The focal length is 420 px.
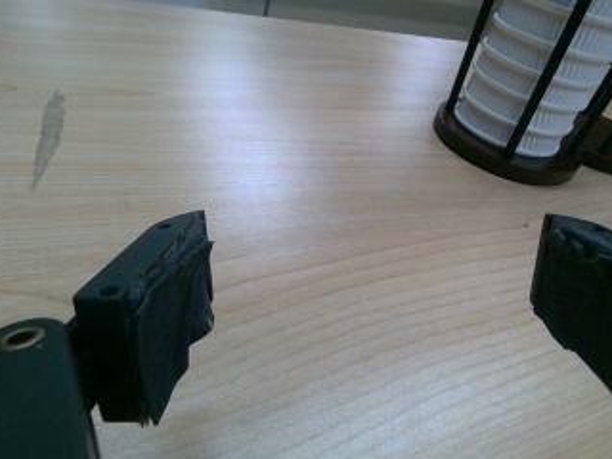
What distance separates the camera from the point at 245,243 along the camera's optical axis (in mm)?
178

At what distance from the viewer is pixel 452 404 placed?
13.6 cm

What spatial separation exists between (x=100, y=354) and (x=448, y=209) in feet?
0.641

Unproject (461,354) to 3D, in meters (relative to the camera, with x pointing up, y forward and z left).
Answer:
(-0.047, 0.152, -0.059)

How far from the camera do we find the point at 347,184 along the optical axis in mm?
226

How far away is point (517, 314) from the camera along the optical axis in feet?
0.566

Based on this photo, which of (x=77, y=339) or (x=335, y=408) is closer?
(x=77, y=339)

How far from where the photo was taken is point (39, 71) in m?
0.258

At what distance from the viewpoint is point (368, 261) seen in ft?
0.598

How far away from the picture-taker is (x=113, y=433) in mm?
114

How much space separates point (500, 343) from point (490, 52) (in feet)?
0.624

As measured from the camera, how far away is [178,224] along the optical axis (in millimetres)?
91

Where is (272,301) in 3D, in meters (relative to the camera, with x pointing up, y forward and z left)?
(-0.027, 0.157, 0.012)

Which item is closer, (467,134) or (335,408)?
(335,408)

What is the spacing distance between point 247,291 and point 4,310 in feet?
0.251

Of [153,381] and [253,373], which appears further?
[253,373]

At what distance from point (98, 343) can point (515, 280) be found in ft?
0.588
